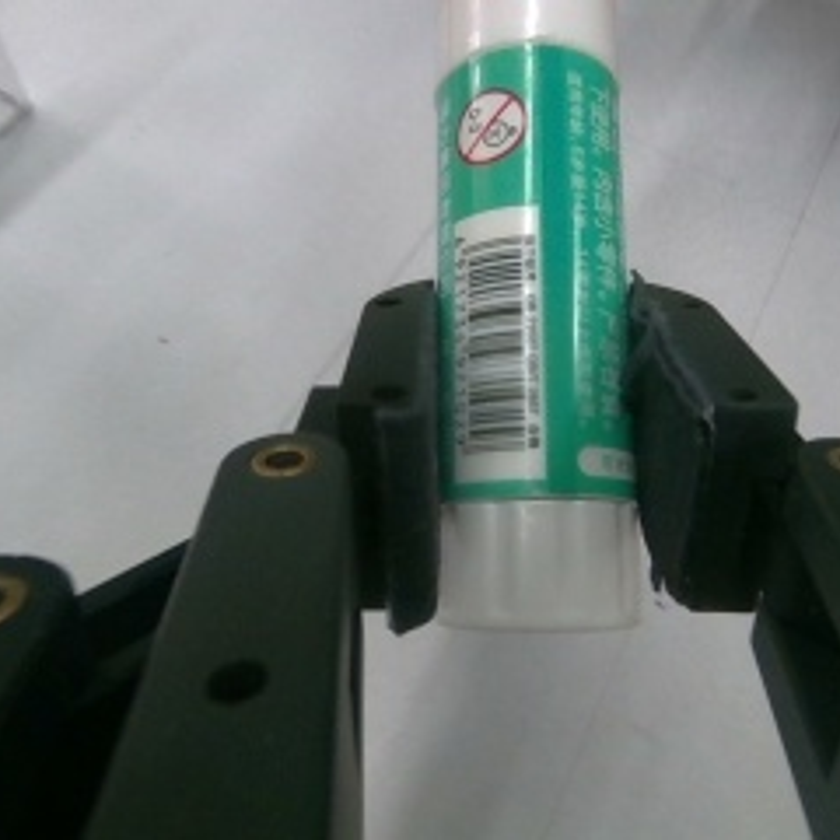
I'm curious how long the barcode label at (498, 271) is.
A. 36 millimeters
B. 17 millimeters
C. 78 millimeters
A
